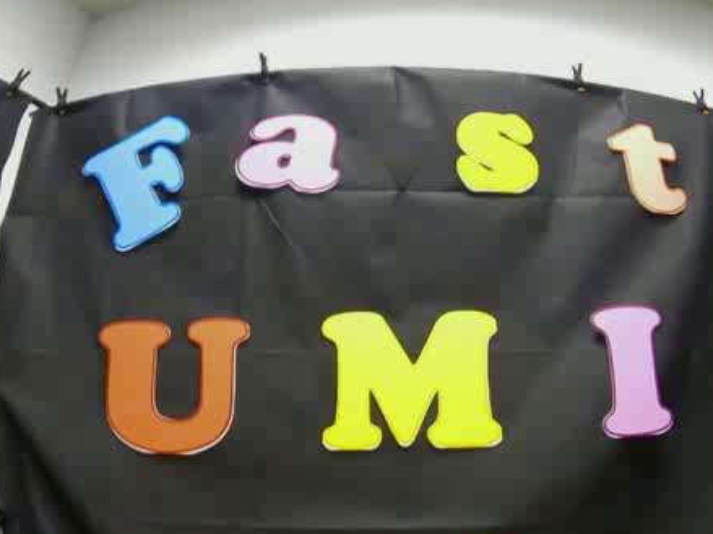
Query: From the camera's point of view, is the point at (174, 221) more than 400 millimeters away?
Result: yep
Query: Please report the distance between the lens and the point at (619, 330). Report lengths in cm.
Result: around 89.2 centimeters
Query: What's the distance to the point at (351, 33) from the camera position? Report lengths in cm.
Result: around 126.4 centimeters
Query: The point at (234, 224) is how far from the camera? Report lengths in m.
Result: around 1.002 meters
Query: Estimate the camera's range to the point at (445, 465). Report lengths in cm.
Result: around 84.0 centimeters
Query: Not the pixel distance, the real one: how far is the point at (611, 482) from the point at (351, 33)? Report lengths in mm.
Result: around 1332 millimeters
